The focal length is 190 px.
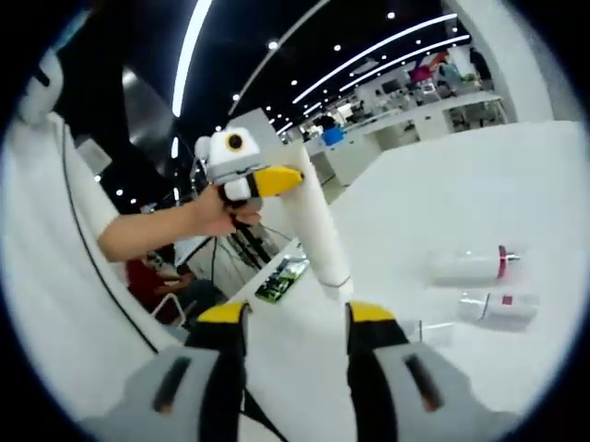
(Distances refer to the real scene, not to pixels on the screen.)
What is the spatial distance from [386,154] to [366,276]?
32.98 inches

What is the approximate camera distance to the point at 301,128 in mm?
5181

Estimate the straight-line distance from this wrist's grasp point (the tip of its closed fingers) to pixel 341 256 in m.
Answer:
0.078

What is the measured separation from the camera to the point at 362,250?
400 millimetres

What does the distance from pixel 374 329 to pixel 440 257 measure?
275 millimetres

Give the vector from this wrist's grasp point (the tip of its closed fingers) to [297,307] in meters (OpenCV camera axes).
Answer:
(-0.009, 0.120, 0.230)

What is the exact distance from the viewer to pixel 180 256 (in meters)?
0.604

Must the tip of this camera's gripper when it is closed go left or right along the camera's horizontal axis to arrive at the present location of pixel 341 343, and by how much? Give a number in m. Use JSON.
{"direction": "right", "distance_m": 0.055}

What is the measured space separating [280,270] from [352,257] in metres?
0.209

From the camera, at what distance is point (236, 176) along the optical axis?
0.758 feet

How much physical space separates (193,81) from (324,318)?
11.382ft

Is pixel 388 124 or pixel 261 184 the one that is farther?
pixel 388 124

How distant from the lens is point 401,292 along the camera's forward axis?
0.252m

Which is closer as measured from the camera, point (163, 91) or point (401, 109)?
point (163, 91)

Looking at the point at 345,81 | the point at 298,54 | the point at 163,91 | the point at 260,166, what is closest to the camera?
the point at 260,166

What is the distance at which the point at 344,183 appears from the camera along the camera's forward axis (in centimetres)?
309.7

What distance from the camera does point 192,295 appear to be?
1.284 meters

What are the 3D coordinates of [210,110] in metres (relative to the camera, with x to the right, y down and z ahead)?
(-1.851, -2.349, 3.406)

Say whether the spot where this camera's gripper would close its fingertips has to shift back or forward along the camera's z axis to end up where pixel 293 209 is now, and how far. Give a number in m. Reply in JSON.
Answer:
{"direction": "forward", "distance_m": 0.052}

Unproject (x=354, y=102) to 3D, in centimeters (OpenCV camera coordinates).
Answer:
(169.3, -340.7, 470.9)

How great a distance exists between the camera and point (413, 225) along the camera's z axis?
0.366 m

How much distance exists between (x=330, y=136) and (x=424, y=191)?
272.5cm

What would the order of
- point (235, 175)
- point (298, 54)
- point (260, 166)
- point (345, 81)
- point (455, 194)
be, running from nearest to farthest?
point (235, 175) → point (260, 166) → point (455, 194) → point (298, 54) → point (345, 81)

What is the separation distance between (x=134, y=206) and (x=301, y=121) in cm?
534.6

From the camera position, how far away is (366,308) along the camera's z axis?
0.092 metres

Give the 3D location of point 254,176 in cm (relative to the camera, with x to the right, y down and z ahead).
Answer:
(-3.9, -4.1, 17.8)

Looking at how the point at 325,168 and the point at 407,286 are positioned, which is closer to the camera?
the point at 407,286
